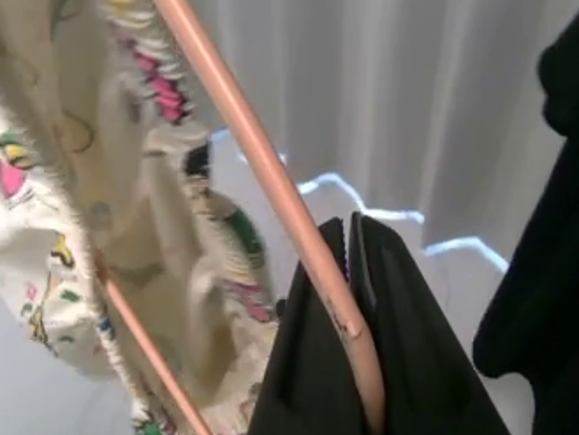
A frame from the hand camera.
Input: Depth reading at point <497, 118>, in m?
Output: 1.18 m.
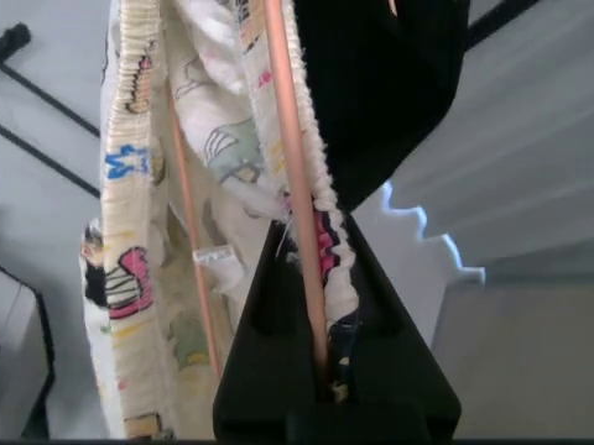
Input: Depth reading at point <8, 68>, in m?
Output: 0.98 m.
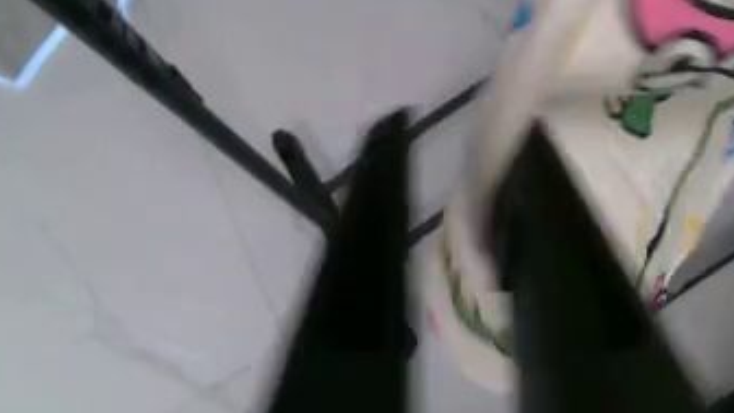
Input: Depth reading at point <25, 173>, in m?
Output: 1.26 m.
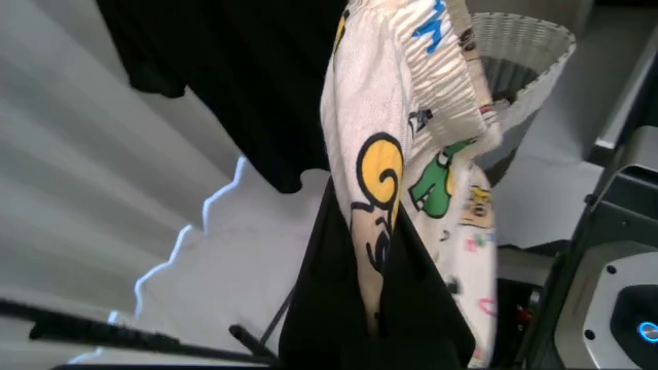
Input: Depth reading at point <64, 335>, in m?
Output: 0.48 m.
